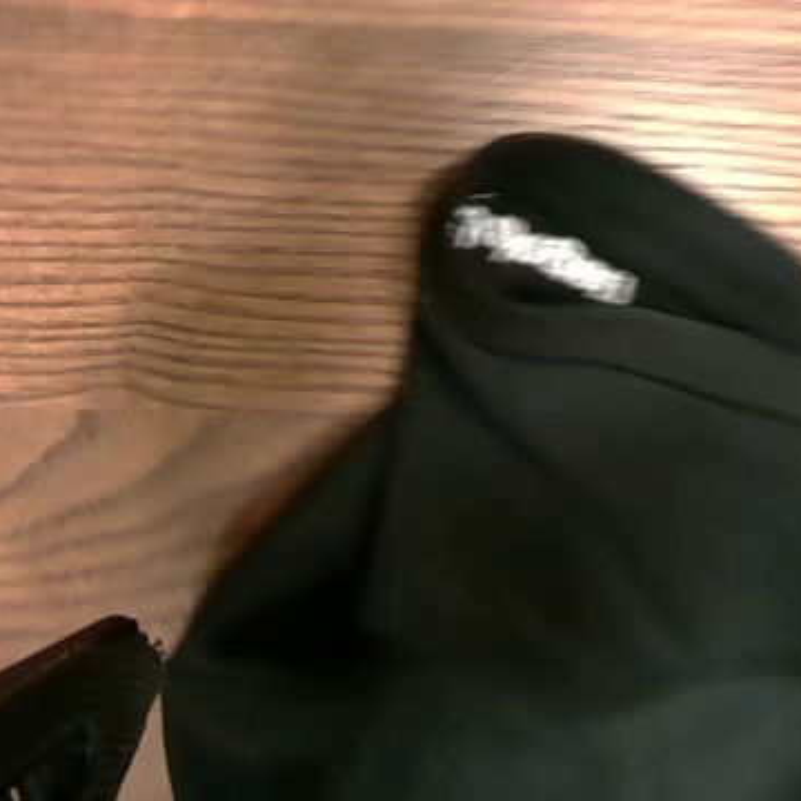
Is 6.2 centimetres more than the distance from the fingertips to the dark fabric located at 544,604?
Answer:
no
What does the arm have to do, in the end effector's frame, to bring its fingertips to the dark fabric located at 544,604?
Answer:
right 1.3 centimetres, down 5.6 centimetres and forward 7.4 centimetres
